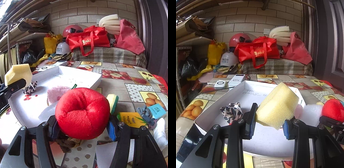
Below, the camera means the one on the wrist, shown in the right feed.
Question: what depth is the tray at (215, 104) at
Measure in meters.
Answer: Roughly 0.197 m

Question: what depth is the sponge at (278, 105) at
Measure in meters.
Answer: Roughly 0.089 m

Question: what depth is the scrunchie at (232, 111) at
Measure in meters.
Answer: Roughly 0.179 m

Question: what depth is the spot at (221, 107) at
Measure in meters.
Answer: Roughly 0.202 m

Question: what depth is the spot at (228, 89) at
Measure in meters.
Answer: Roughly 0.385 m

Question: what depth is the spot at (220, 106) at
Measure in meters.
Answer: Roughly 0.219 m

